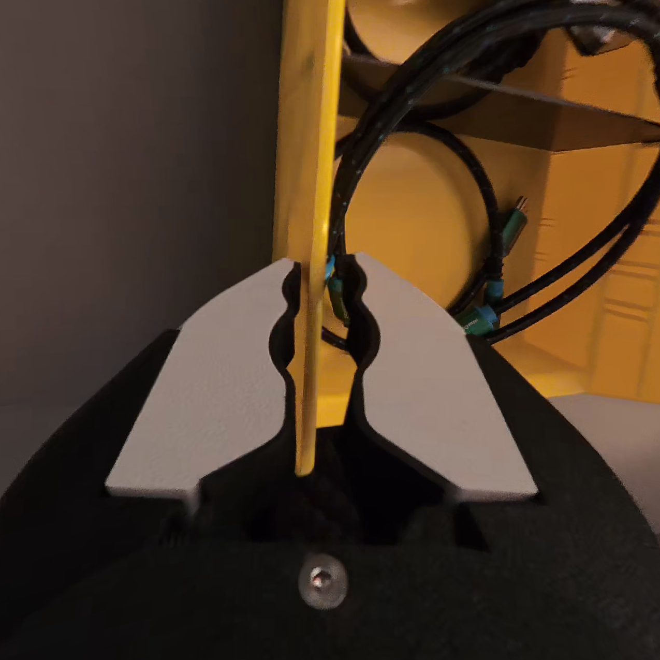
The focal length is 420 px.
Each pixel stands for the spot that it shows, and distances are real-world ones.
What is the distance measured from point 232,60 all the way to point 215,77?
0.012m

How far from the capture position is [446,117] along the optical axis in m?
0.200

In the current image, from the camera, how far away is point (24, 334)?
188mm

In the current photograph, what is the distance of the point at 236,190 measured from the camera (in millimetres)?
203

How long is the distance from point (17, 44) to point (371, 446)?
207 millimetres

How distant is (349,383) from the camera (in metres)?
0.224

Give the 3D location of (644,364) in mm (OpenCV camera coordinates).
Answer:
(171, 17, 231)

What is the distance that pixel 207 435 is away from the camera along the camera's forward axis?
0.073 m

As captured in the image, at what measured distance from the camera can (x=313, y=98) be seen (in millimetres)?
122

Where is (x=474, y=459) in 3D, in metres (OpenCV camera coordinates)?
(0.024, 0.021, 0.071)

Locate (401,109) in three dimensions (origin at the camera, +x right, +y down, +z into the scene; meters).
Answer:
(0.024, -0.075, 0.135)

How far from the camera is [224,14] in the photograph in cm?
17.9

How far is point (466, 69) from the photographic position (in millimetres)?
202

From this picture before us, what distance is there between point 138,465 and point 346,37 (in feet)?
0.668

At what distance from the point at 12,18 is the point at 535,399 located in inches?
8.94

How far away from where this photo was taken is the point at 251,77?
190 millimetres
